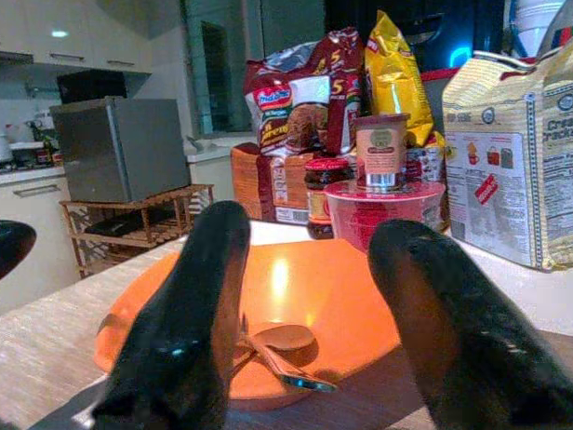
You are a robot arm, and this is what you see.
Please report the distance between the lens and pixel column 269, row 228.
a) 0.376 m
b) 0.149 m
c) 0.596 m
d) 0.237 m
c
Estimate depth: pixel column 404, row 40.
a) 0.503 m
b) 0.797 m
a
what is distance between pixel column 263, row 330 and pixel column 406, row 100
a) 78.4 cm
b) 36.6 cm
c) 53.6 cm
b
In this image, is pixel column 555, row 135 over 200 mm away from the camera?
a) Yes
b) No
a
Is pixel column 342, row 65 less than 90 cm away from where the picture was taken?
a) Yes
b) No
a
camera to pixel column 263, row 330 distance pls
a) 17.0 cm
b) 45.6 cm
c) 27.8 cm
c
